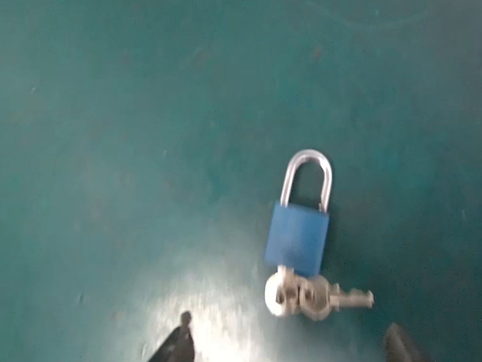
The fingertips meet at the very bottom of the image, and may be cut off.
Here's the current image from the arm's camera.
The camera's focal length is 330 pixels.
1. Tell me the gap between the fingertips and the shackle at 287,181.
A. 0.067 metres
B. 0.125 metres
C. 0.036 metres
A
